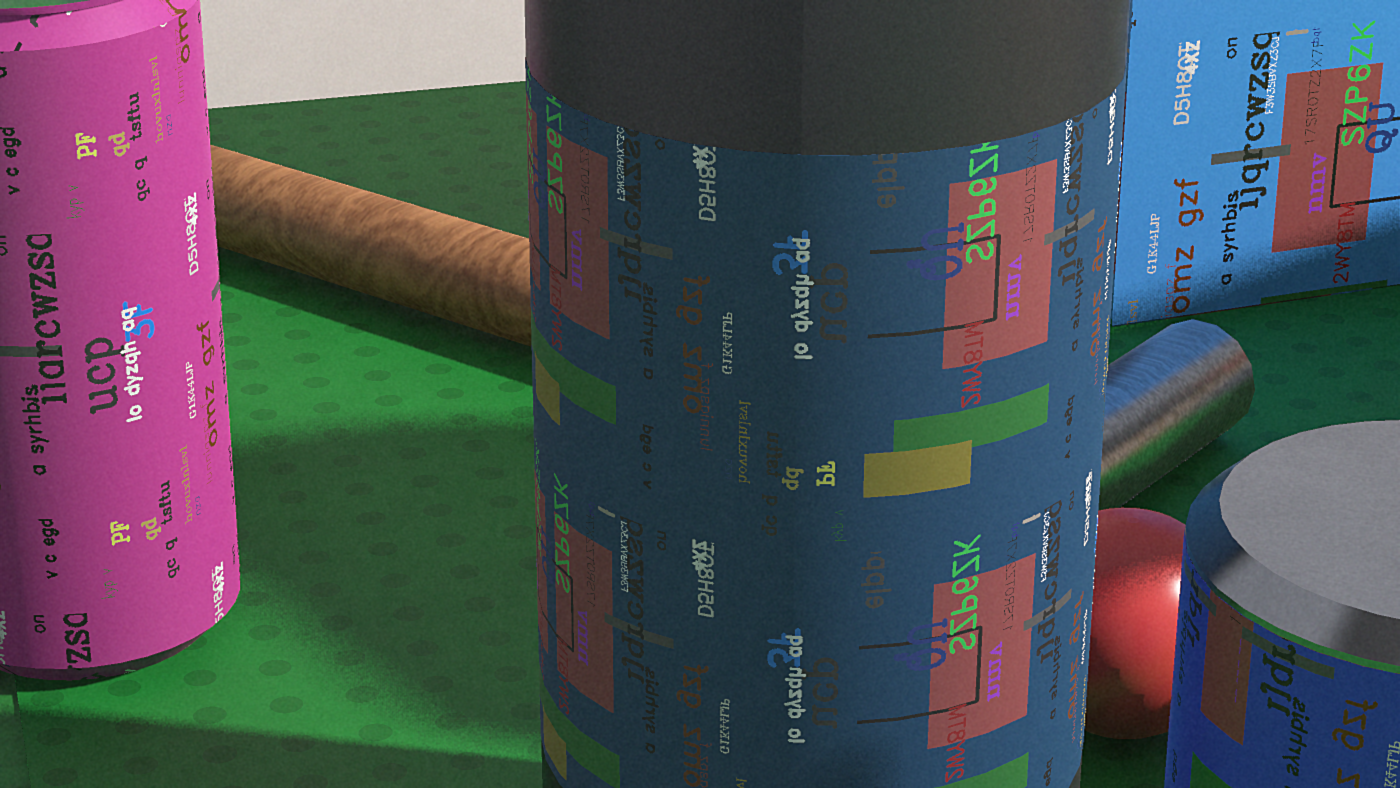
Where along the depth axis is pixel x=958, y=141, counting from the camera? 40.7 cm
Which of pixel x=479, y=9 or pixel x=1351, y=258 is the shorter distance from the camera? Pixel x=1351, y=258
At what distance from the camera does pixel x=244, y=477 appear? 66.5 cm
